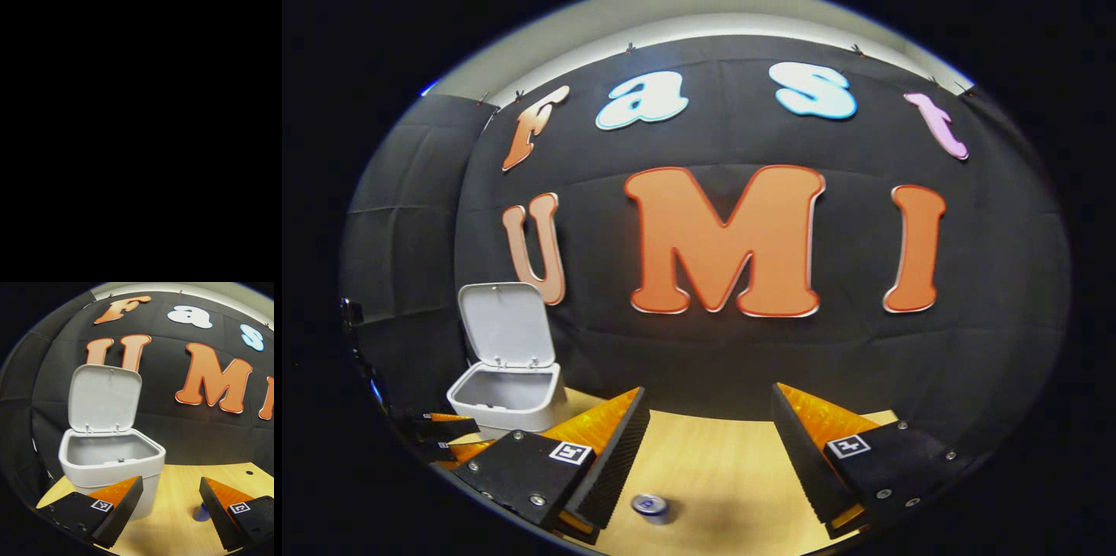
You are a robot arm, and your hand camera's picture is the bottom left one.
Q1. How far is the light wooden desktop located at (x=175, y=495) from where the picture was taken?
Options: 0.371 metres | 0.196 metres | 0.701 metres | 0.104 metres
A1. 0.371 metres

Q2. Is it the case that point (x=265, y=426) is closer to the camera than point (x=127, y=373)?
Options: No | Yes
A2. No

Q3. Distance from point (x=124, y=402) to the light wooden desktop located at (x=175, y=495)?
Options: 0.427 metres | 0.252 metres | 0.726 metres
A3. 0.427 metres

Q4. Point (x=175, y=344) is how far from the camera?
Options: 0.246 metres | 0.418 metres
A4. 0.418 metres

